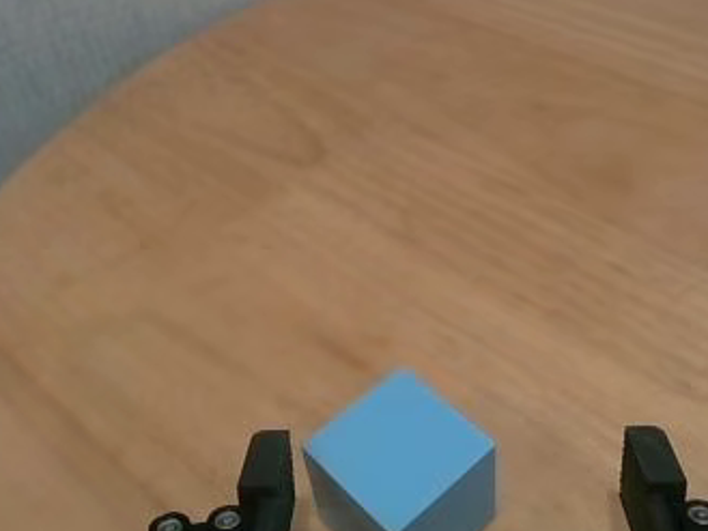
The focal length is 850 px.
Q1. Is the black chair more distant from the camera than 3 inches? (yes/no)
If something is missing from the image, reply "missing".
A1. missing

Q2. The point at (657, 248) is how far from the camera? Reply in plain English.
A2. Its depth is about 10.0 inches.

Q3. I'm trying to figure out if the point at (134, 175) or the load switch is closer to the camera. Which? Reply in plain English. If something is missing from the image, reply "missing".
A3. missing

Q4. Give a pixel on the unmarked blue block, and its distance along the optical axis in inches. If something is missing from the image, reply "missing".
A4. (403, 474), 6.9 inches

